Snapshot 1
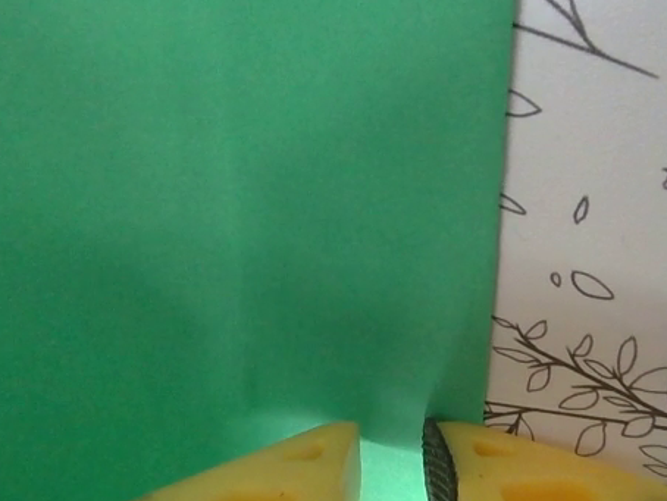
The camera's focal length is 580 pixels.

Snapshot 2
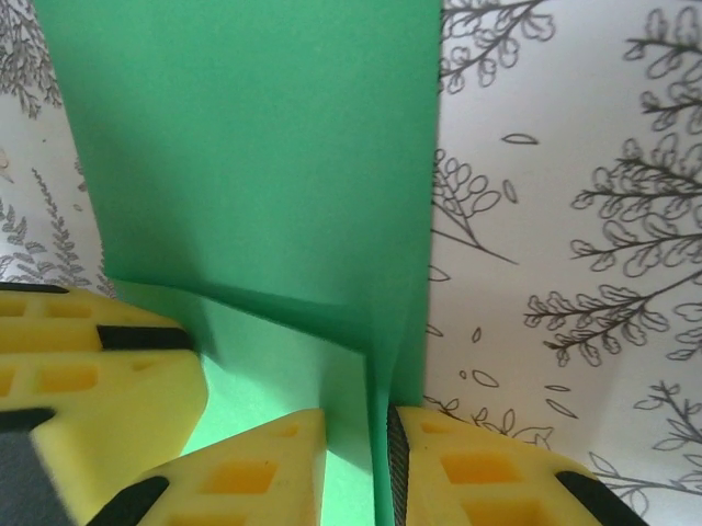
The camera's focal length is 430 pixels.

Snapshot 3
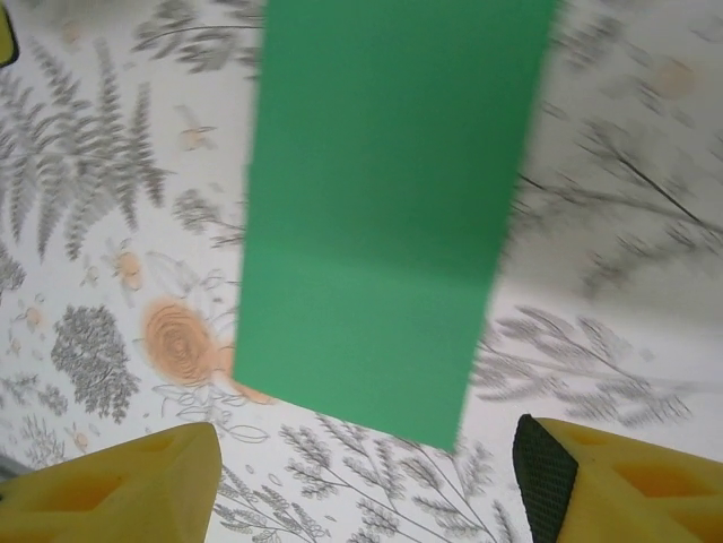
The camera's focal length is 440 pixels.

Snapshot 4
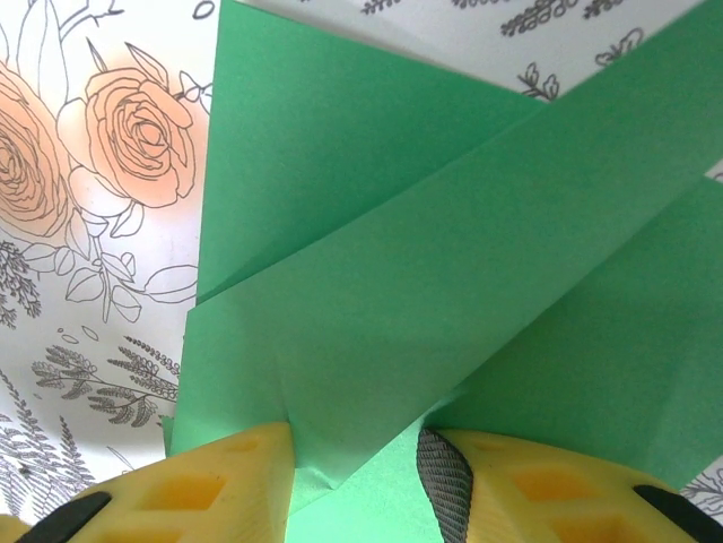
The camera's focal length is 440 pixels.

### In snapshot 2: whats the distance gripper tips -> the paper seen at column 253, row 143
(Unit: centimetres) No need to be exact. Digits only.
6

